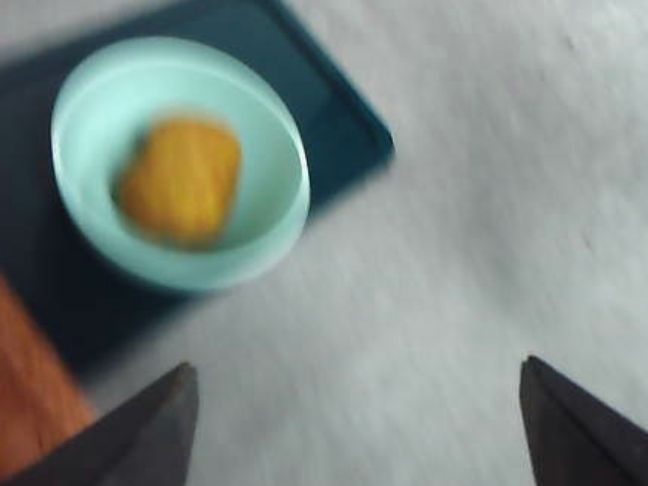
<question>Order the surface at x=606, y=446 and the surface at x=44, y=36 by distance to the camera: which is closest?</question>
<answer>surface at x=606, y=446</answer>
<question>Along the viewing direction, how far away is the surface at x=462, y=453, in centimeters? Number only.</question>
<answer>39.2</answer>
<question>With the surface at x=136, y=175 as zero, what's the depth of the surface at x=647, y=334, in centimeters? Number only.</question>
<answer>13.0</answer>
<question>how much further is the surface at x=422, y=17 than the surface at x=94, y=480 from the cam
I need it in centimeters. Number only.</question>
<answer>44.6</answer>
